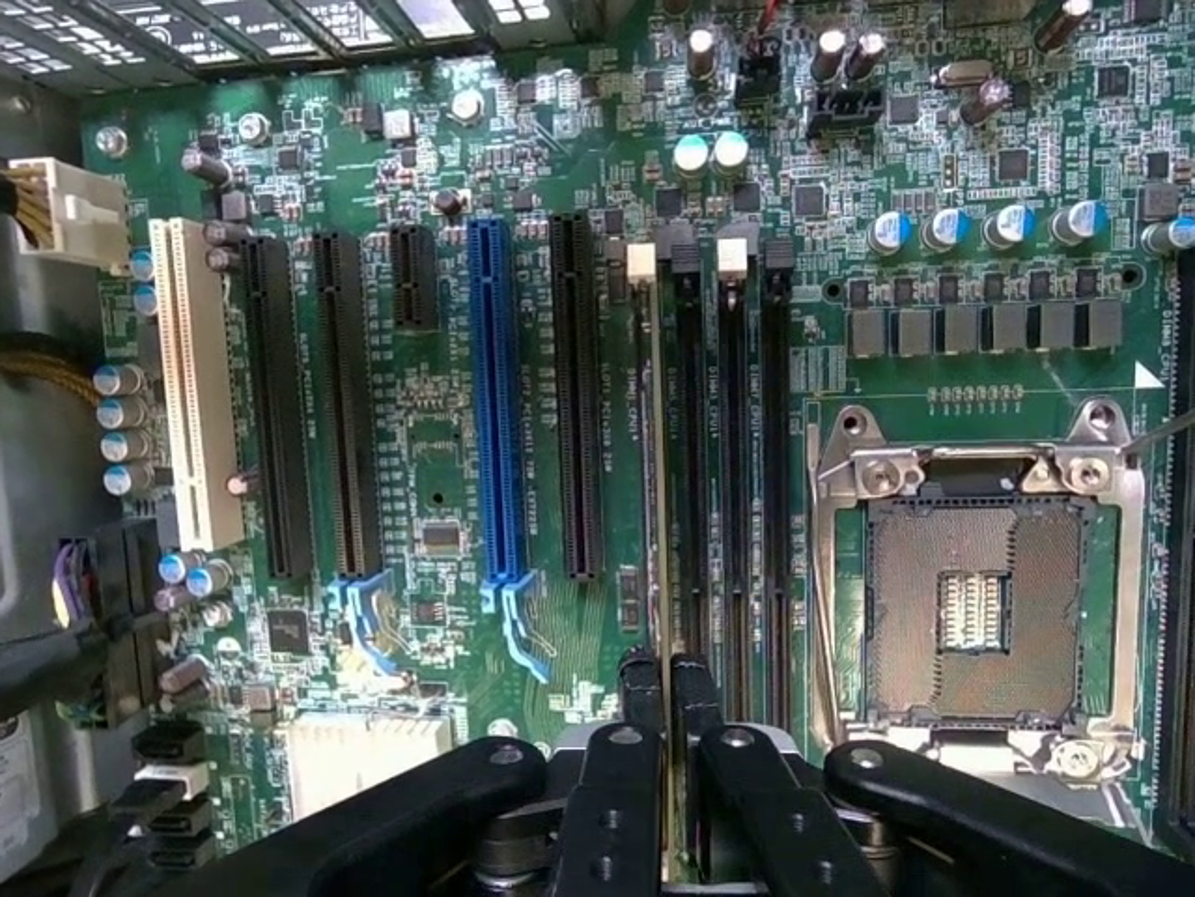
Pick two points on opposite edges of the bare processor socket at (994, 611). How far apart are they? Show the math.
True span ~ 7.7 cm
Edges: (816, 615), (1145, 609)
Apparent span = sqrt((1145 - 816)**2 + (615 - 609)**2) = 329 px
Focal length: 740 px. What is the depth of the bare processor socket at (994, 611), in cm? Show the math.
Depth = focal length * true span / apparent span = 740 * 7.7 / 329 = 17.3 cm
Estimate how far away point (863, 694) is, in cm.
18.4
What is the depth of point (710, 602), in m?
0.187
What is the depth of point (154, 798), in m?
0.202
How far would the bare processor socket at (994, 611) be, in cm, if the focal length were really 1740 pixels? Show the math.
Depth = focal length * true span / apparent span = 1740 * 7.7 / 329 = 40.7 cm
